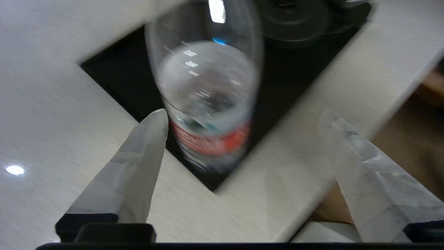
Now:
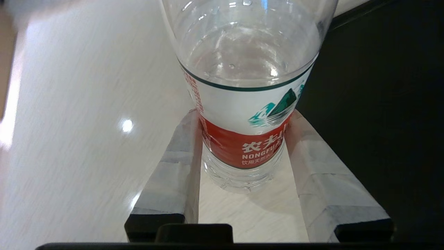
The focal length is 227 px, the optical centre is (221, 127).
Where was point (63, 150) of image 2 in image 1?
out of view
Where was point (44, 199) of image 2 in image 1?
out of view
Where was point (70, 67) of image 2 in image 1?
out of view
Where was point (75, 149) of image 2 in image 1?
out of view
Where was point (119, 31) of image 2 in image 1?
out of view
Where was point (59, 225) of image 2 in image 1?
out of view
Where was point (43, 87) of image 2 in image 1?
out of view
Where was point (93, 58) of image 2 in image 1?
out of view
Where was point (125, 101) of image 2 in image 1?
out of view
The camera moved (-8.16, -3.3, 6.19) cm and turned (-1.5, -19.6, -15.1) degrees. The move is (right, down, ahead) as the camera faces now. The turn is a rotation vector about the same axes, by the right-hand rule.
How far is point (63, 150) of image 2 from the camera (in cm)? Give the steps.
In image 1: out of view, so can't triangulate
Depth ≈ 30.5 cm
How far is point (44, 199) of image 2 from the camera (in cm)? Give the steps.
In image 1: out of view, so can't triangulate
Depth ≈ 27.3 cm
